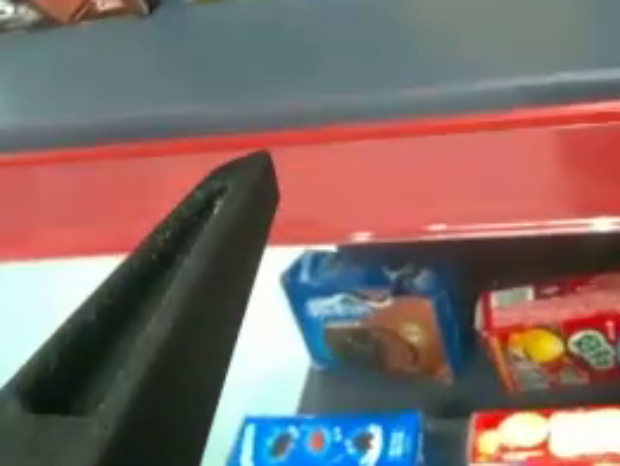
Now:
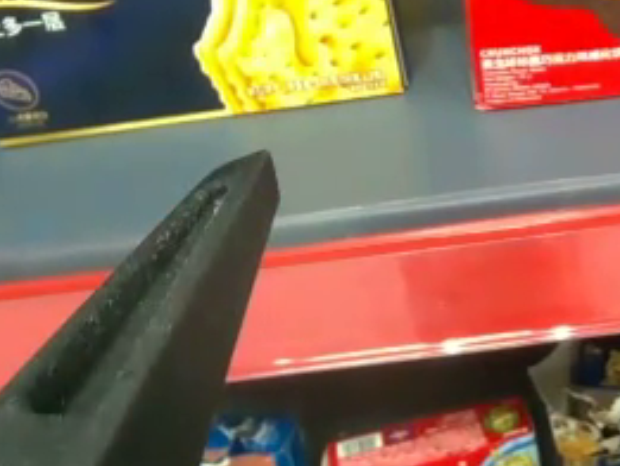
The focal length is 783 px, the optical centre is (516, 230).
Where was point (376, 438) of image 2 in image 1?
[528, 291]
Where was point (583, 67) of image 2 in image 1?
out of view
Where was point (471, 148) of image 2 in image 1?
out of view
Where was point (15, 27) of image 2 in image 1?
out of view
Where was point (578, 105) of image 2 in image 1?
out of view
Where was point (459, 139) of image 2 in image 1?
out of view
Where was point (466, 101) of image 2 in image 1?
out of view
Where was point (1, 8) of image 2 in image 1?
out of view
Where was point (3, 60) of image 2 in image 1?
out of view
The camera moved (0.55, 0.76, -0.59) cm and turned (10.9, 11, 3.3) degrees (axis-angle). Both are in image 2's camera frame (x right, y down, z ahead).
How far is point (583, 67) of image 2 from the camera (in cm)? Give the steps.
In image 1: out of view, so can't triangulate
Depth by eye ~ 28.5 cm
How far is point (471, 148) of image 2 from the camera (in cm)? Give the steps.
In image 1: out of view, so can't triangulate
Depth by eye ~ 27.7 cm
